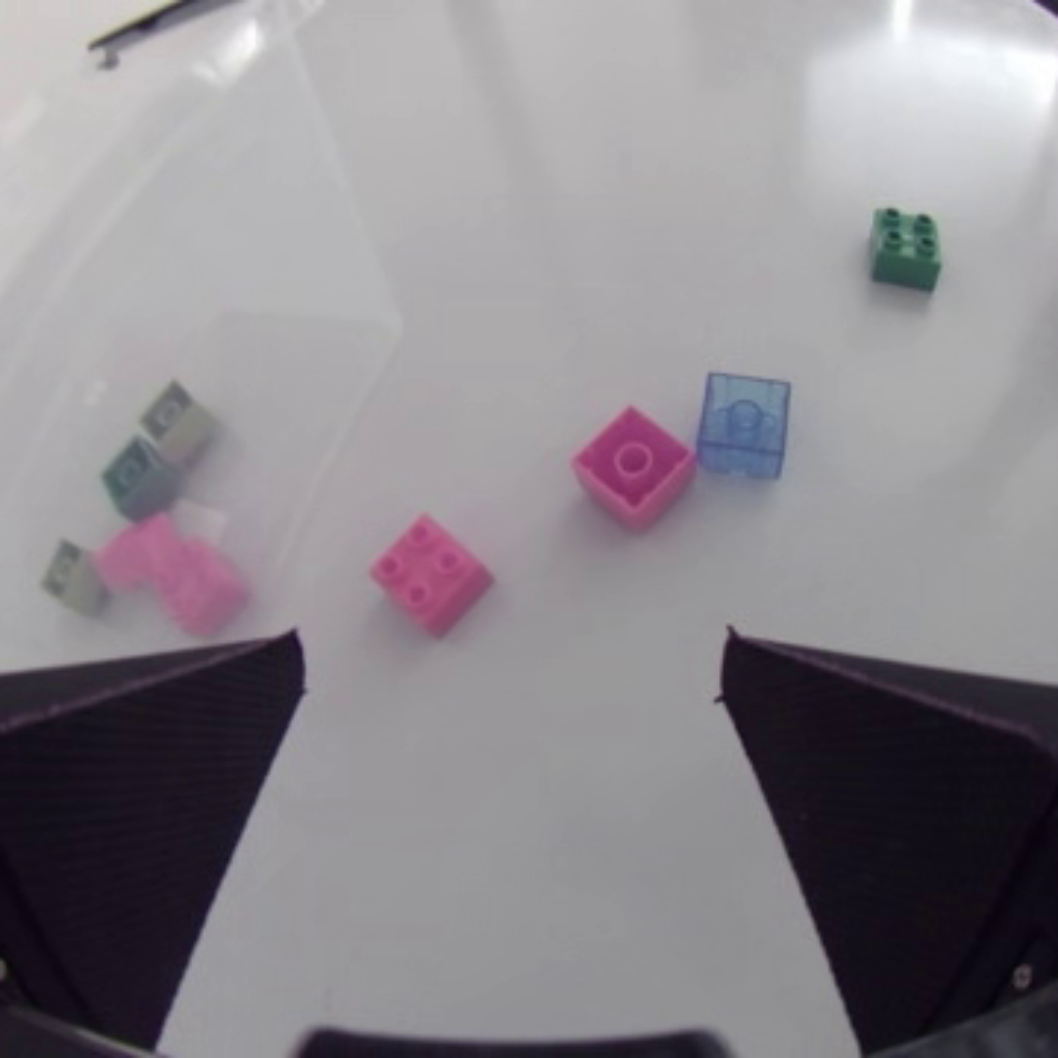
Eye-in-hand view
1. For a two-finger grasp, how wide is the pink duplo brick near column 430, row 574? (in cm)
Around 3.5 centimetres across.
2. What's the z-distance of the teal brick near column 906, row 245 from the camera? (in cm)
Approximately 24.7 centimetres.
